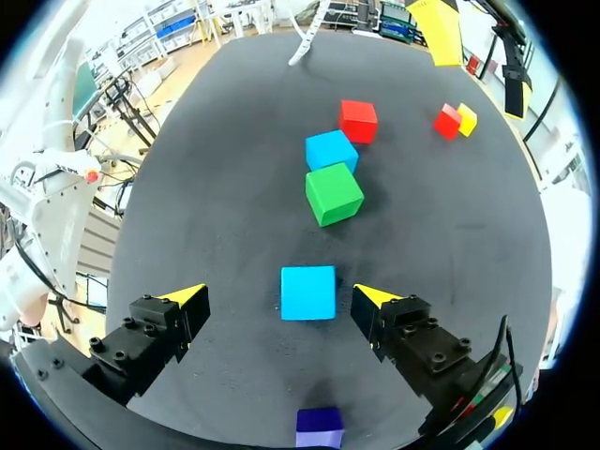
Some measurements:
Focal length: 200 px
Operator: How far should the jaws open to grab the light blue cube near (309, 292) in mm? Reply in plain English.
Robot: I'd put it at 29 millimeters.
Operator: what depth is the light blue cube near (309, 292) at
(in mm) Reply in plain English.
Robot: It's roughly 100 millimeters from the lens.
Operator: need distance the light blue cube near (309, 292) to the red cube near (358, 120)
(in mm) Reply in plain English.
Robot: They're about 139 millimeters apart.
